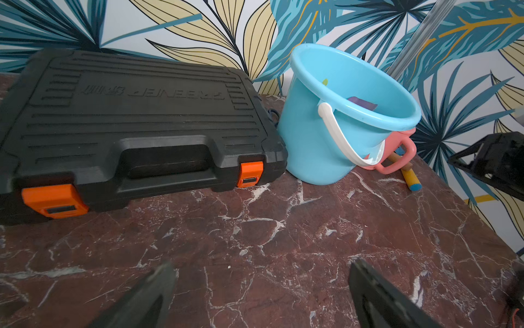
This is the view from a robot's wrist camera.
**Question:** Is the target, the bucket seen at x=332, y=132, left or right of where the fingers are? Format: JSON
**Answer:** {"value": "right"}

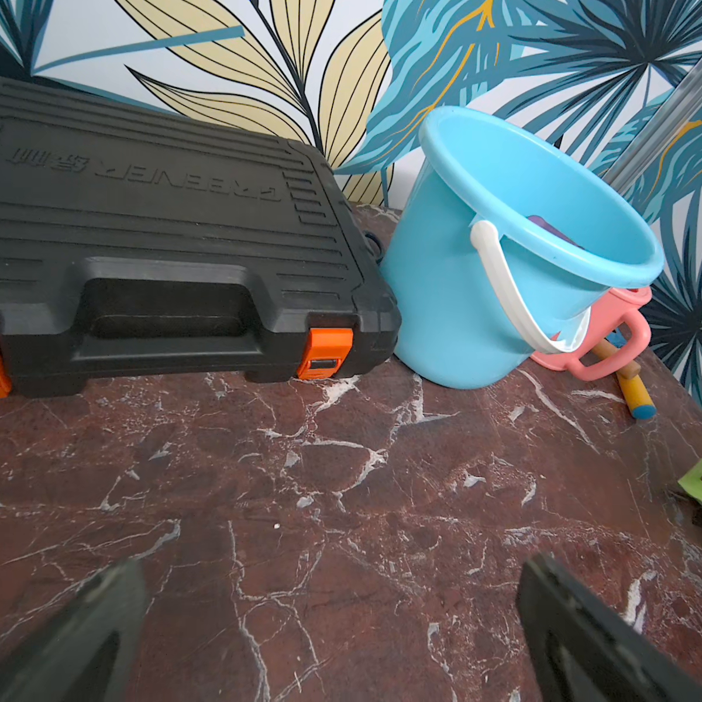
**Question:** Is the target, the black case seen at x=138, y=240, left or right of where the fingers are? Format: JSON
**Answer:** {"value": "left"}

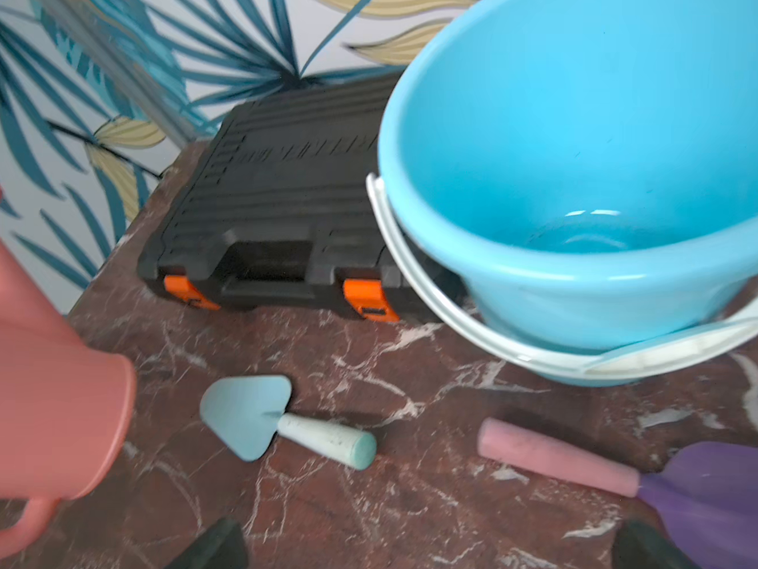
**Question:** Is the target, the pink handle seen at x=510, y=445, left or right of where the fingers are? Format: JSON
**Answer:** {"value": "right"}

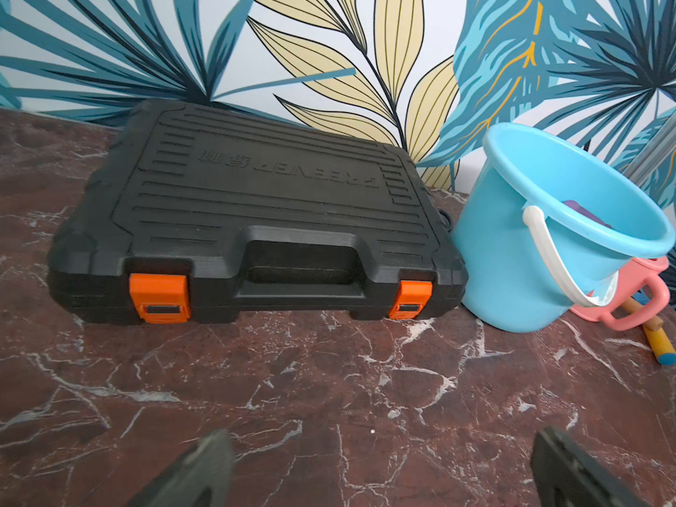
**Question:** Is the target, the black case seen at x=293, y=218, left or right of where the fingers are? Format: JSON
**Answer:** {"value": "left"}

